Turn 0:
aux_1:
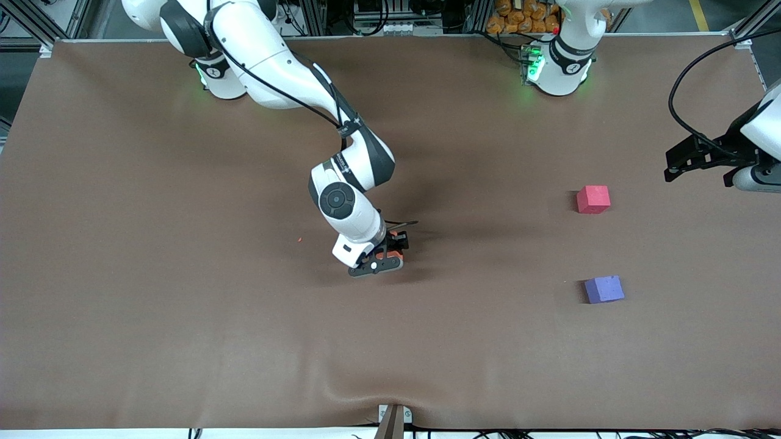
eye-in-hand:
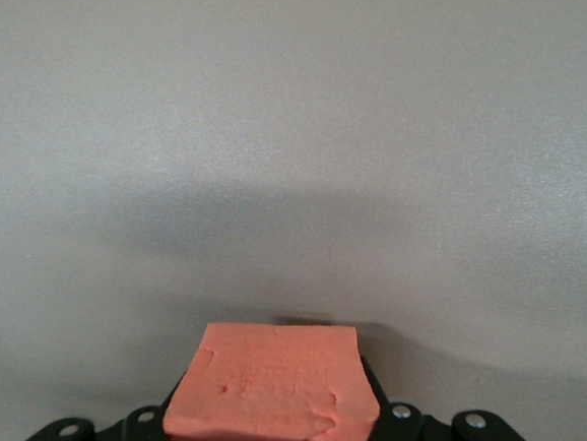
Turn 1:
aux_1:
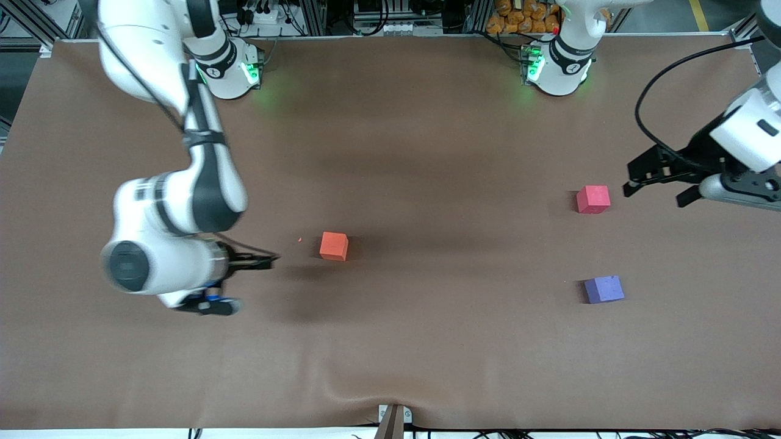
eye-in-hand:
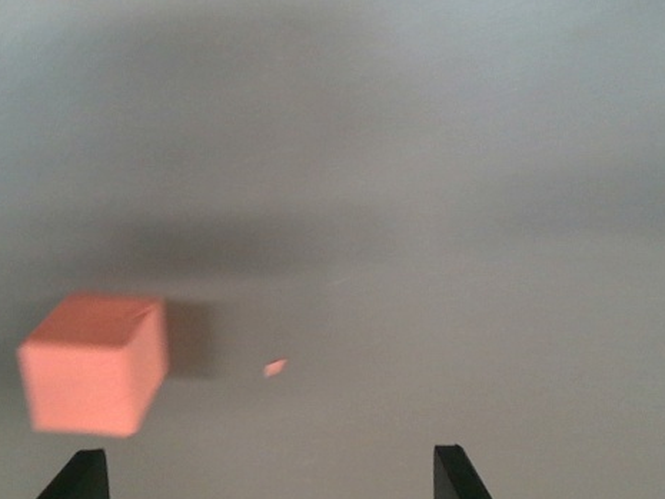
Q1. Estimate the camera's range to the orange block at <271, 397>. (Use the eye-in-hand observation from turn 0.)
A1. Approximately 117mm.

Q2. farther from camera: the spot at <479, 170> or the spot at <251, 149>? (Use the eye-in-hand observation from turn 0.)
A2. The spot at <251, 149>.

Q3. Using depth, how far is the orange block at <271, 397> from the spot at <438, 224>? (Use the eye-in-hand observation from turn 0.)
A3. Approximately 99mm.

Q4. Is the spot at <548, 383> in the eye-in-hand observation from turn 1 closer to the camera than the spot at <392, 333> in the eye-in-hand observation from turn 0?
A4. No.

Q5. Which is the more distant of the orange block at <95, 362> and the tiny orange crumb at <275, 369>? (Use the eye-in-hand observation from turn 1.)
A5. The tiny orange crumb.

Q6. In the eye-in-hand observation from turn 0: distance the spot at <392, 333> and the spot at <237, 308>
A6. Approximately 75mm.

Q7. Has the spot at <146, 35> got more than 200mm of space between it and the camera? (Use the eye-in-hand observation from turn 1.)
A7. Yes.

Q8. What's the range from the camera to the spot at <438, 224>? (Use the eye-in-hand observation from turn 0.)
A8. Approximately 166mm.

